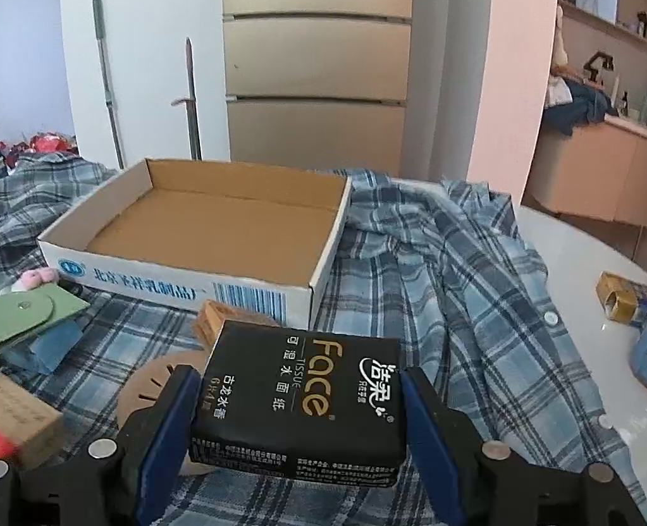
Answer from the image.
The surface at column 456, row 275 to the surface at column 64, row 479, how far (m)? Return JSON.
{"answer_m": 0.277}
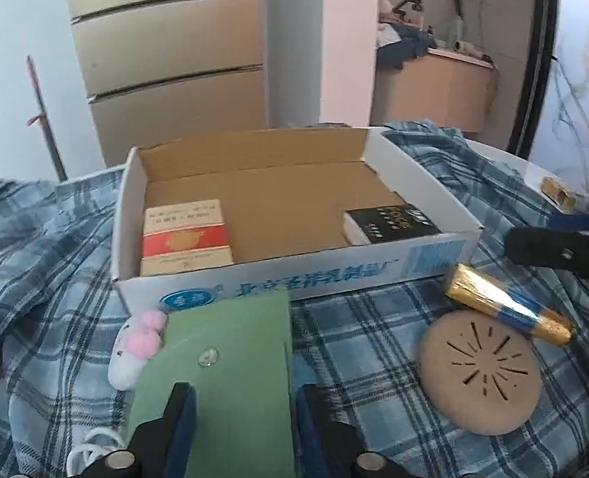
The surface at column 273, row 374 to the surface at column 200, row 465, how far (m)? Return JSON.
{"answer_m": 0.045}
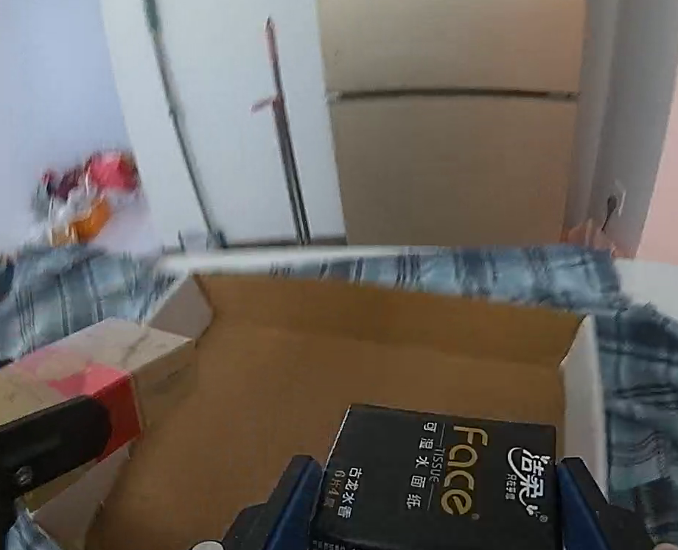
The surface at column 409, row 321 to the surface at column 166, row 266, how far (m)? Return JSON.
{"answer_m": 0.238}
